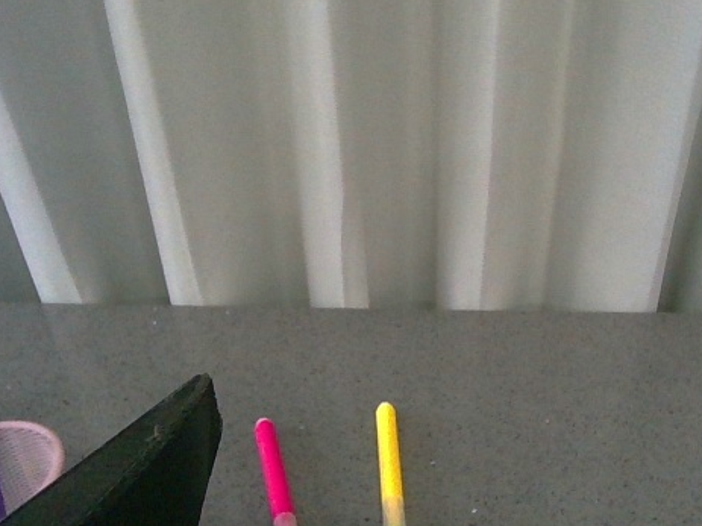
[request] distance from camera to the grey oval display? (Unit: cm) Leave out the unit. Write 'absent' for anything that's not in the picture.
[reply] absent
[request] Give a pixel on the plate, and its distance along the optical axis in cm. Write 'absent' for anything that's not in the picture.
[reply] absent
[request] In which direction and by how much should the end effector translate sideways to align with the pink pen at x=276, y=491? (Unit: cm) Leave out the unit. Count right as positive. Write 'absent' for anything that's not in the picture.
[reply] -10.0
